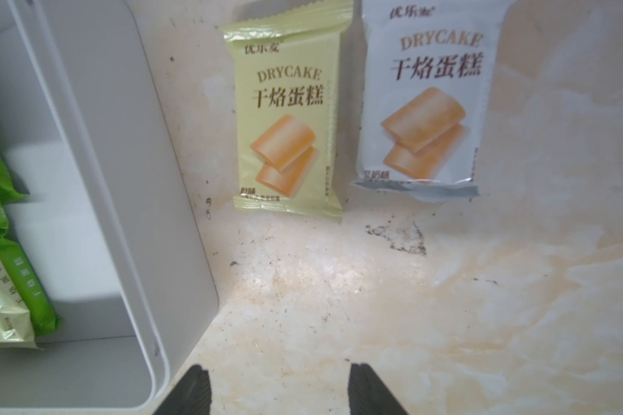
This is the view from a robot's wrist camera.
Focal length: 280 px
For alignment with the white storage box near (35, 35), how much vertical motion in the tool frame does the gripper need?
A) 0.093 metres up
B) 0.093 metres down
A
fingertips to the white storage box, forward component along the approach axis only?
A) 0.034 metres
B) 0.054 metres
A
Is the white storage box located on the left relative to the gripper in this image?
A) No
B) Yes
B
